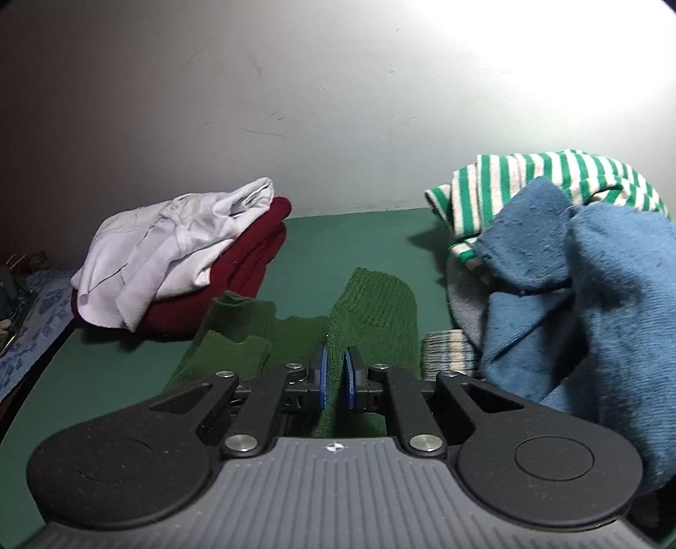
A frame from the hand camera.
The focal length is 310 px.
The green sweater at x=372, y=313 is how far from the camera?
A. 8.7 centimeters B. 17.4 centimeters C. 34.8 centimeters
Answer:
B.
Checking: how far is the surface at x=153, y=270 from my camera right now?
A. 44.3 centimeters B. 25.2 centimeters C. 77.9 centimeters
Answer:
B.
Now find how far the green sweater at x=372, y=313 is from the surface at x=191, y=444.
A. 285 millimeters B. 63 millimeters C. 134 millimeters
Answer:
C.
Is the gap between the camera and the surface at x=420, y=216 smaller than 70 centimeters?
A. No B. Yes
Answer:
B.
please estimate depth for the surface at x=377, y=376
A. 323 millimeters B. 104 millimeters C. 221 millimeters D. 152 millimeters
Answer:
B.
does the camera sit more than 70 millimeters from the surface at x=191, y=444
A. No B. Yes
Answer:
A.
